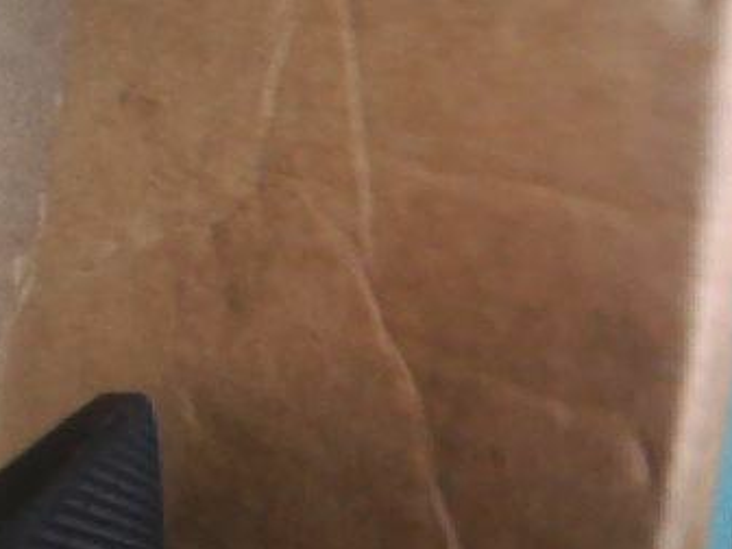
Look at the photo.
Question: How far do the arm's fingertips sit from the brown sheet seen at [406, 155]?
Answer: 1.4 in.

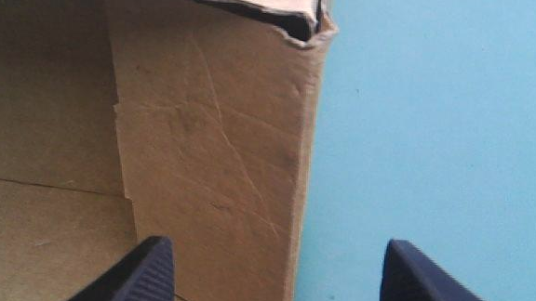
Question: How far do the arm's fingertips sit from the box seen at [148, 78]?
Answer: 4.6 in.

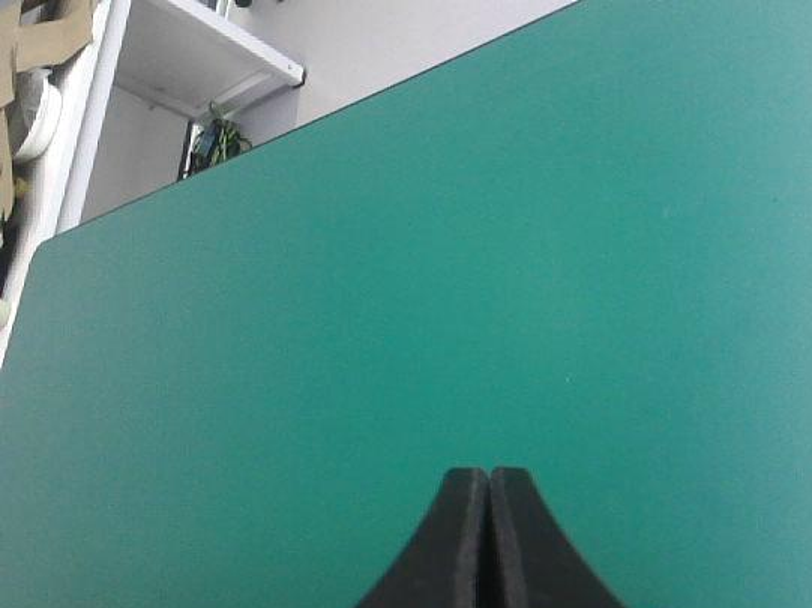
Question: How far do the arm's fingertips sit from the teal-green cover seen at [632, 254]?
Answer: 9.6 in.

